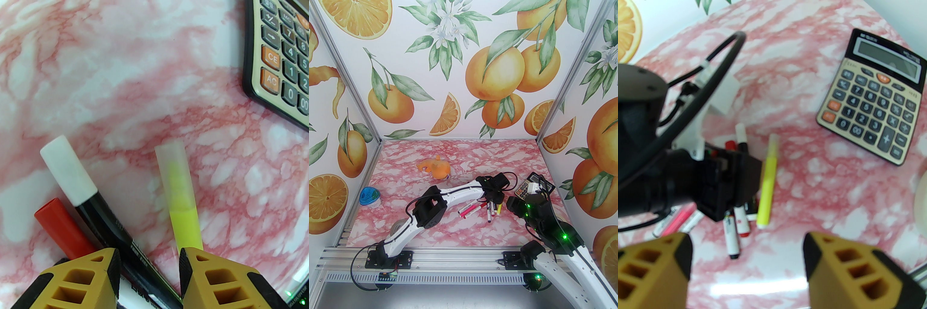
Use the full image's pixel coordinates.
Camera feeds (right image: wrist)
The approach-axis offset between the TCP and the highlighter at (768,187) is 6.0 in.
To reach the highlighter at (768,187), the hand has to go right.
